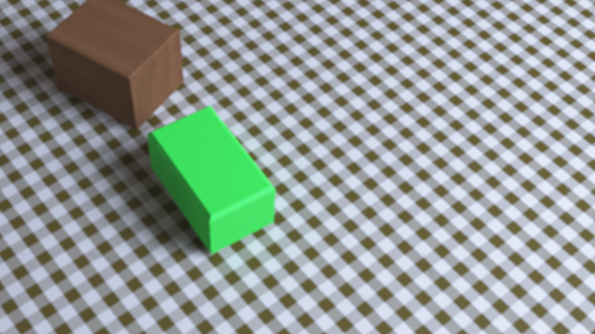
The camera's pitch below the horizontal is 53°.
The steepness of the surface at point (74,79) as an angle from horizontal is 90°.
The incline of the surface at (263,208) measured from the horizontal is 90°.
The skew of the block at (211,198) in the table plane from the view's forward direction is 38°.
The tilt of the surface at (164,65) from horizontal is 90°.
